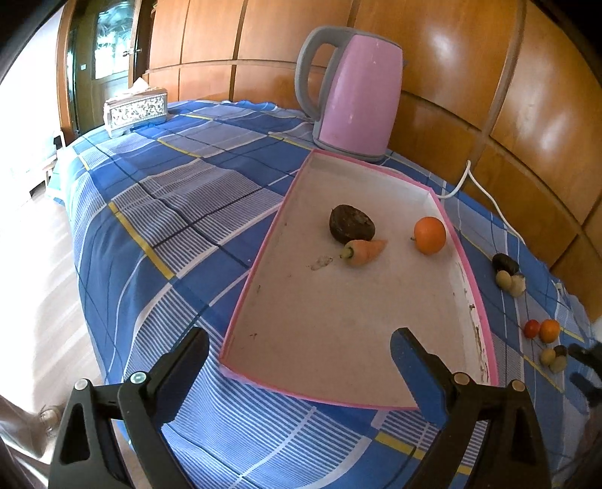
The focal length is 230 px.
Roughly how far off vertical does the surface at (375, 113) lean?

about 5°

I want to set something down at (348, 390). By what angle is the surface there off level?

about 1°

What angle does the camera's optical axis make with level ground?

about 43°

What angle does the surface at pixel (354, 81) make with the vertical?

about 7°

